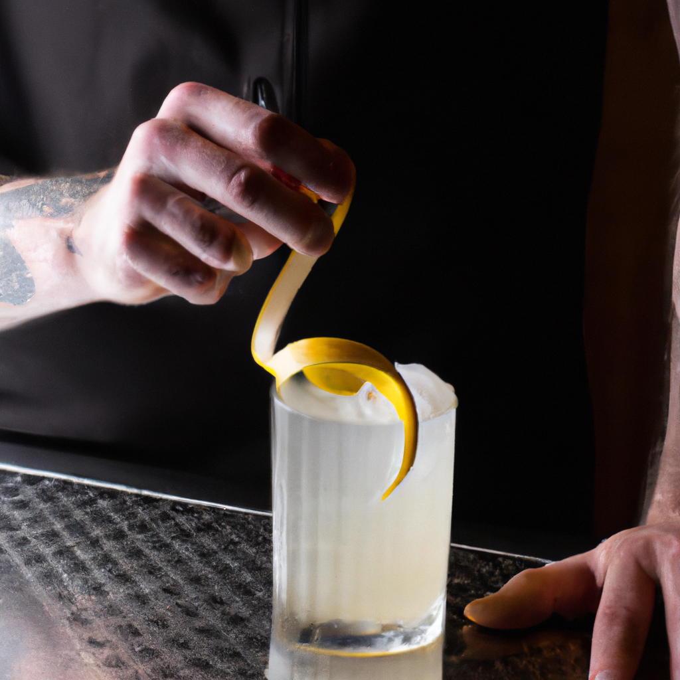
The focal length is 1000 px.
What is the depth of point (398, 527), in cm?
39.0
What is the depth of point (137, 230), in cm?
42.7
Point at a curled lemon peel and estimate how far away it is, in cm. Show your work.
Location: (330, 352)
Opposite edges: (289, 184), (412, 464)
Size in pixels = √((412 - 289)² + (464 - 184)²) = 306 px
Physical size ≈ 11.9 cm
Distance = focal length × physical size / size in pixels = 1000 × 11.9 / 306 = 38.9 cm
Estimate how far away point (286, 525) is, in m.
0.40
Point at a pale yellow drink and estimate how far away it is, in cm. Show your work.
Location: (360, 532)
Opposite edges: (351, 654), (368, 385)
Size in pixels = √((368 - 351)² + (654 - 385)²) = 270 px
Physical size ≈ 10.6 cm
Distance = focal length × physical size / size in pixels = 1000 × 10.6 / 270 = 39.3 cm
